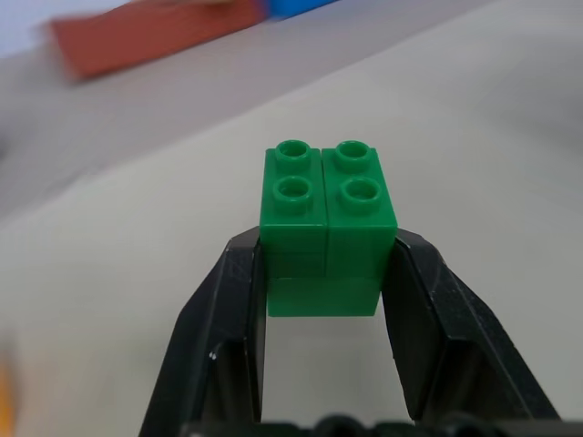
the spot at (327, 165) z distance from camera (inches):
4
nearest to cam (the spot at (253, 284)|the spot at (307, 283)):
spot at (253, 284)
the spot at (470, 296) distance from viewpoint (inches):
3
